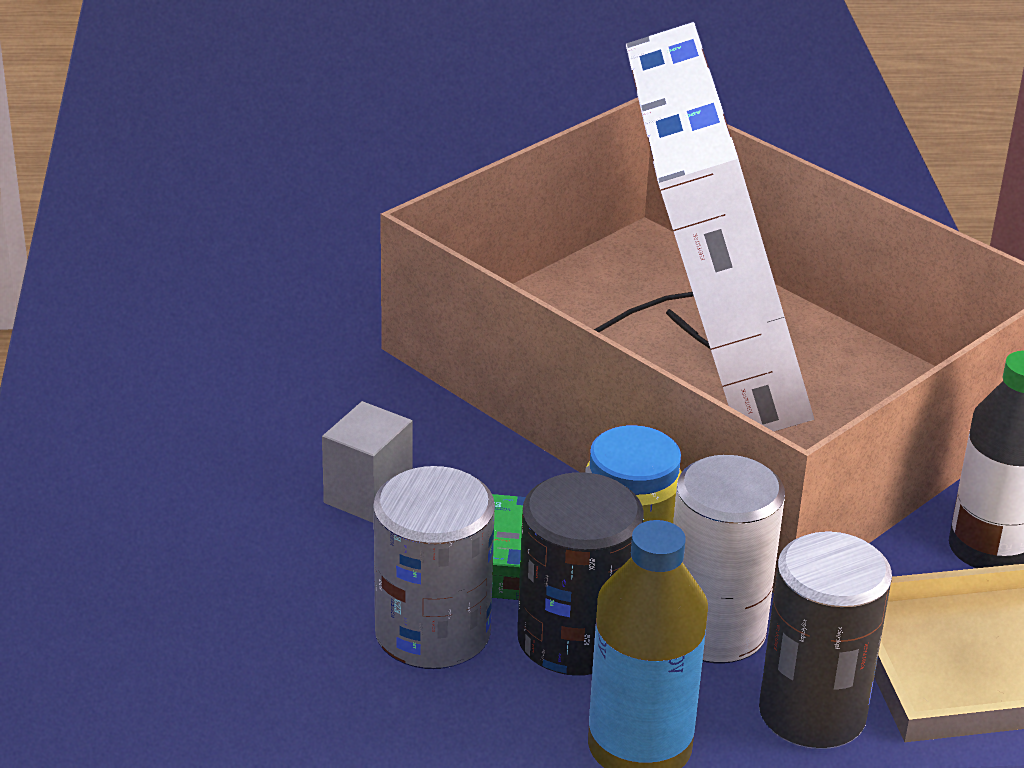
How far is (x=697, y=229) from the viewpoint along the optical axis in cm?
133.4

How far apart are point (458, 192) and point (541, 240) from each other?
124 millimetres

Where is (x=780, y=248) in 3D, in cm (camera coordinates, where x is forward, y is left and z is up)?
(165.2, -21.5, 10.9)

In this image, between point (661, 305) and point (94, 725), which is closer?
point (94, 725)

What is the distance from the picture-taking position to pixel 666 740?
1.205m

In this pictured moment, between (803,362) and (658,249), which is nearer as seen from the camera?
(803,362)

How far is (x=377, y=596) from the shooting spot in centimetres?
128.5

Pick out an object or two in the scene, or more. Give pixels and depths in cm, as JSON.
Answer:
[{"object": "box", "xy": [717, 229], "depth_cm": 133.5}, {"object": "bottle", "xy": [648, 655], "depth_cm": 116.4}]

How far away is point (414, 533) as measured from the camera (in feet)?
4.041

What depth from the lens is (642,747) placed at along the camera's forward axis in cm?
120.5

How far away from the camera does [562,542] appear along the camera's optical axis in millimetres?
1231

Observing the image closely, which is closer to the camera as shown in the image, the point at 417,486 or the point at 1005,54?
the point at 417,486

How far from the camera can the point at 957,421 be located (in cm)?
142.6

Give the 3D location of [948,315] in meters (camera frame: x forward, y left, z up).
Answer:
(1.553, -0.329, 0.052)

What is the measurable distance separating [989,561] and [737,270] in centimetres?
26.1

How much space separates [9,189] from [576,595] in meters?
1.582

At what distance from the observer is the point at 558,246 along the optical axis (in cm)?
168.4

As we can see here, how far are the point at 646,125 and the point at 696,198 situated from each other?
0.096 metres
